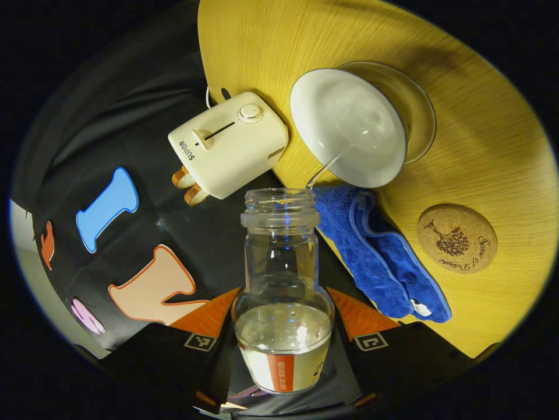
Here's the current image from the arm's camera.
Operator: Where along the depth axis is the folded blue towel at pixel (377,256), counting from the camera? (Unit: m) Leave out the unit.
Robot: 0.255
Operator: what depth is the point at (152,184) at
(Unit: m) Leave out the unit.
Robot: 0.402
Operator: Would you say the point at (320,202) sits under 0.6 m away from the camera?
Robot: Yep
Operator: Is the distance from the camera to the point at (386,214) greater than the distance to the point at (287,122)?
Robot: Nope
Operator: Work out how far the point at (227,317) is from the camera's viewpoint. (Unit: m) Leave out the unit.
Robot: 0.090
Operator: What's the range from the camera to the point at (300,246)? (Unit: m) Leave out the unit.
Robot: 0.089
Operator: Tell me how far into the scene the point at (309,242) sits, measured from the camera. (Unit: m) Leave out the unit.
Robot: 0.092
